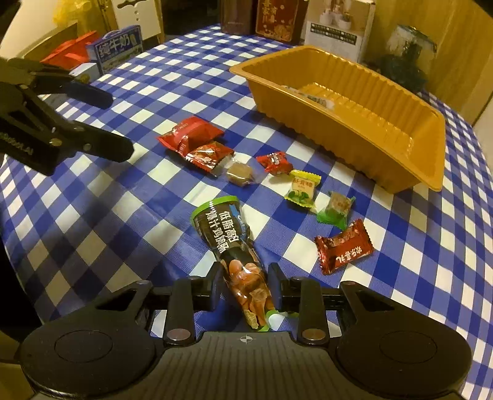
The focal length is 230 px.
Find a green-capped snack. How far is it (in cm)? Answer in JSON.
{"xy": [334, 214], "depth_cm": 20.1}
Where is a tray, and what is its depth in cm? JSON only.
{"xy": [380, 128], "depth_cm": 30.0}
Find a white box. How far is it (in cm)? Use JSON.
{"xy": [327, 31], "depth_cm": 36.9}
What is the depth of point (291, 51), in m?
0.296
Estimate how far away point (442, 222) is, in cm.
21.4
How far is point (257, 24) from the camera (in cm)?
46.3
